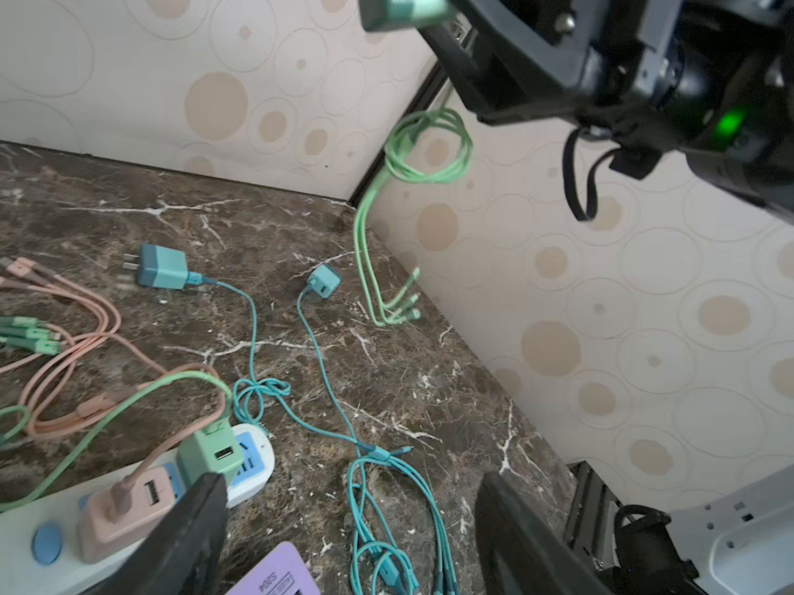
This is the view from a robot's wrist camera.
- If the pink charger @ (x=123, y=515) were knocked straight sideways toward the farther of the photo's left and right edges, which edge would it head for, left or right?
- Right.
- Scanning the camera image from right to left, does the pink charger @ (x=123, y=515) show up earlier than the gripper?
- No.
